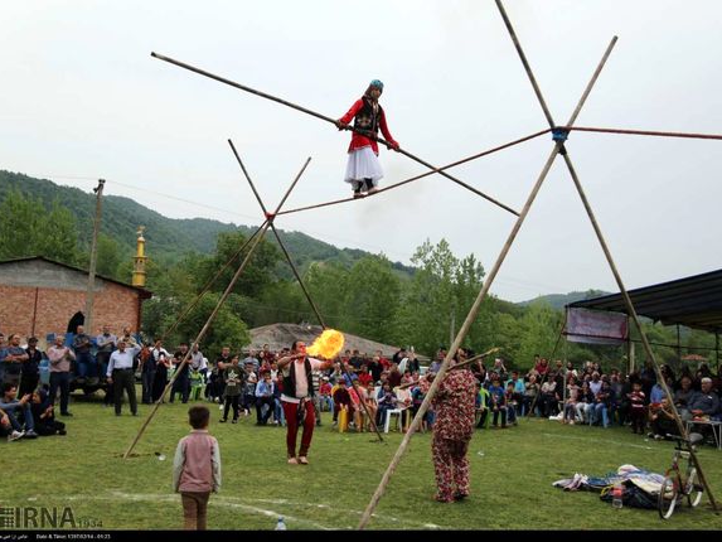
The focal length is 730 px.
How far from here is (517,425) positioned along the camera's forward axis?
17.8 meters

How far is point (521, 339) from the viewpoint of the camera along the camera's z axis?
226ft

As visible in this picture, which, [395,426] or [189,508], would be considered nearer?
[189,508]

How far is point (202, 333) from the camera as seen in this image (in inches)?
426

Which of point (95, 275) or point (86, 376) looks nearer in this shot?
point (86, 376)

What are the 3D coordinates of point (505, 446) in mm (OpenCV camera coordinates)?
(2594, 3146, 13006)

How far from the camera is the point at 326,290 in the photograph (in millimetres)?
71815

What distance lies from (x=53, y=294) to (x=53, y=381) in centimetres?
1499

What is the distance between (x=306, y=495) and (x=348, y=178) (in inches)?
158

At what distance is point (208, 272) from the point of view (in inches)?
2578

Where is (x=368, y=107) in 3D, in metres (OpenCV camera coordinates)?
(0.09, -1.99, 8.91)

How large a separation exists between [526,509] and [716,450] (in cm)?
830

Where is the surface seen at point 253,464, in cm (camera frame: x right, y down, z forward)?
(-141, 255, 962)

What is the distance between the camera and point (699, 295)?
16531mm

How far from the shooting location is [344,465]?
9.92 m

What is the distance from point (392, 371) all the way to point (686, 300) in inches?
285

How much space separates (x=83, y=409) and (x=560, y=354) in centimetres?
6084

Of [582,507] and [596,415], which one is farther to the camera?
[596,415]

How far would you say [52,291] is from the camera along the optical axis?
90.9ft

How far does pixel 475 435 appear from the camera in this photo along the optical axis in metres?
15.0

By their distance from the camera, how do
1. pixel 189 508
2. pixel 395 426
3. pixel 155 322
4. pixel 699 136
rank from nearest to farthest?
pixel 189 508 < pixel 699 136 < pixel 395 426 < pixel 155 322

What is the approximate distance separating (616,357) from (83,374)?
6539cm

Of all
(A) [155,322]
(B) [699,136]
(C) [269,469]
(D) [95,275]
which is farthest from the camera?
(A) [155,322]
